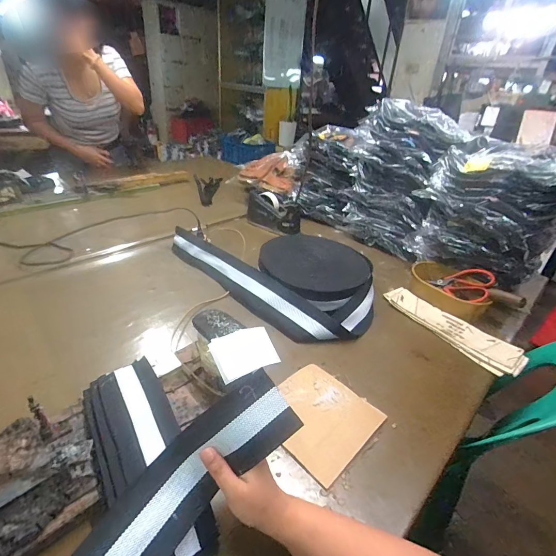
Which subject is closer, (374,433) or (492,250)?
(374,433)

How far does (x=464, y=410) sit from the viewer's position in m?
0.558

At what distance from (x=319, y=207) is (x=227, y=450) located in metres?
1.009

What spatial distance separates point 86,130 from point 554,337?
3.050 meters

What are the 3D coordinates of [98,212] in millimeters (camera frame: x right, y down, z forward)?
(-708, -258, 1292)

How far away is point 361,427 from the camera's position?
513mm

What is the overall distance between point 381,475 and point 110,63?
1788mm

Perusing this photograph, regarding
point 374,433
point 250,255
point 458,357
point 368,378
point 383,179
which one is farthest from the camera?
point 250,255

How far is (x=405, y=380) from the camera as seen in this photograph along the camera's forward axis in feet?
1.996

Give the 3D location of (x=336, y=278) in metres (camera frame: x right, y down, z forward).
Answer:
(0.135, 0.002, 0.753)

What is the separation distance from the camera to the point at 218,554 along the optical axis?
0.362 meters

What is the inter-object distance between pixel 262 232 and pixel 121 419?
0.802m

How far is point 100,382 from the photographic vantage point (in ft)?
1.634

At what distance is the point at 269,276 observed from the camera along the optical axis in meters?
0.767

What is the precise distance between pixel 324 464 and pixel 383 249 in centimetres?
76.7

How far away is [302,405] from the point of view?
53.7 centimetres

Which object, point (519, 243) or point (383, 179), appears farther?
point (383, 179)

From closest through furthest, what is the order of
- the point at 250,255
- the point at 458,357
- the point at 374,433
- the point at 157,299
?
1. the point at 374,433
2. the point at 458,357
3. the point at 157,299
4. the point at 250,255

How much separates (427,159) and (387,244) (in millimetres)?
279

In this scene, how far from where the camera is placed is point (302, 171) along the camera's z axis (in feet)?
4.040

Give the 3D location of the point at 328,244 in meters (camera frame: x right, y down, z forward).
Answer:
(0.135, -0.089, 0.874)

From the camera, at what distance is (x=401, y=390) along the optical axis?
588mm

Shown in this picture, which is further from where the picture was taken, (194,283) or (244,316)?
(194,283)
